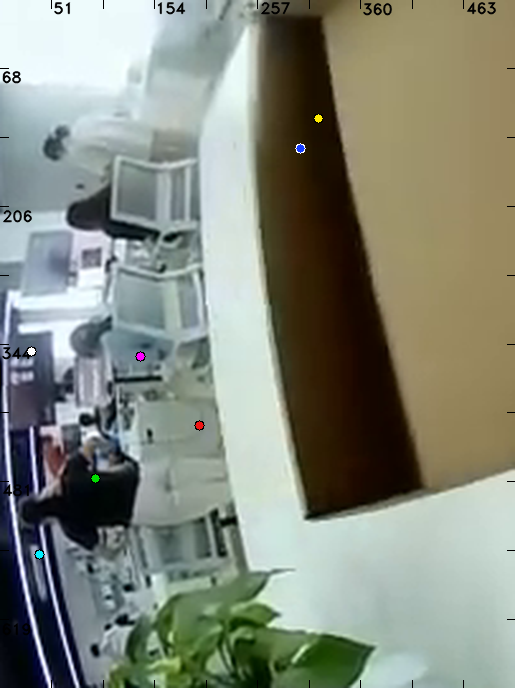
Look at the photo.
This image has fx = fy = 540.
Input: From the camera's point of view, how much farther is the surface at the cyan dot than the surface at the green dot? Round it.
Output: Subtracting the depth of the surface at the green dot from that of the surface at the cyan dot gives 3.0 meters.
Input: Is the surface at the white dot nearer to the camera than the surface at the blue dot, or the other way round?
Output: When the surface at the blue dot and the surface at the white dot are compared by distance to the camera, the closer is the surface at the blue dot.
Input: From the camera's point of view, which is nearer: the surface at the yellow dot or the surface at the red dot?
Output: Of the two, the surface at the yellow dot and the surface at the red dot, the one nearest the camera is the surface at the yellow dot.
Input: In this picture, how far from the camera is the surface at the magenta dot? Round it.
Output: Looking through the camera, the surface at the magenta dot is about 2.8 meters away.
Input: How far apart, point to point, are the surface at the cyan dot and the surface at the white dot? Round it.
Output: The surface at the white dot lies at a distance from the surface at the cyan dot of about 3.5 meters.
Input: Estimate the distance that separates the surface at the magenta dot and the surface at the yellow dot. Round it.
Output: In the real scene, the surface at the magenta dot and the surface at the yellow dot are separated by 2.6 meters, point to point.
